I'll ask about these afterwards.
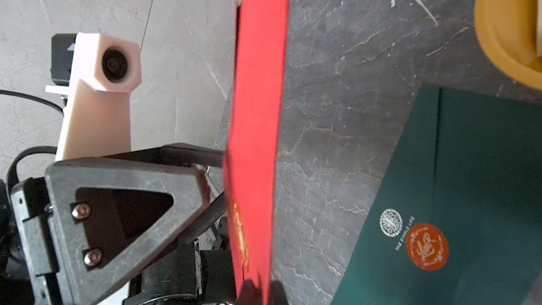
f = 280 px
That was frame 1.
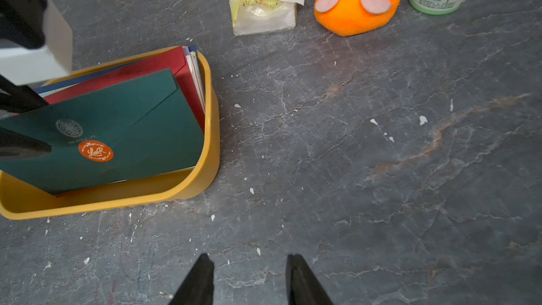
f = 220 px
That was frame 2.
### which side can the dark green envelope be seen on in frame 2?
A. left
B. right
A. left

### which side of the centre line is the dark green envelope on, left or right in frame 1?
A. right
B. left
A. right

